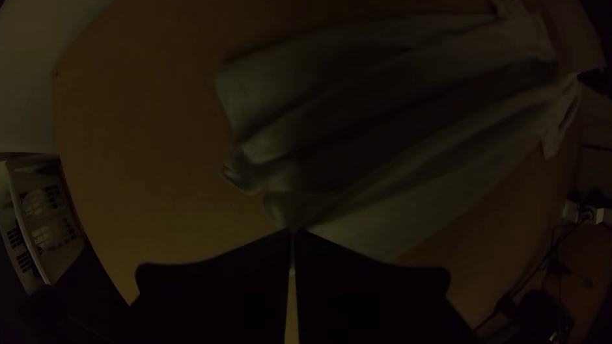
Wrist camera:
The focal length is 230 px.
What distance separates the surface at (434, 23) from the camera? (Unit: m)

0.176 meters

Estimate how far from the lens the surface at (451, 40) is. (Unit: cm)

16.9 centimeters

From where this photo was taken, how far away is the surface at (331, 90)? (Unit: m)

0.172 meters

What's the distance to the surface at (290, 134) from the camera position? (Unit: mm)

178 millimeters

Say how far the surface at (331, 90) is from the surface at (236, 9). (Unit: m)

0.135 meters

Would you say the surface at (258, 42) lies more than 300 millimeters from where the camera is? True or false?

False

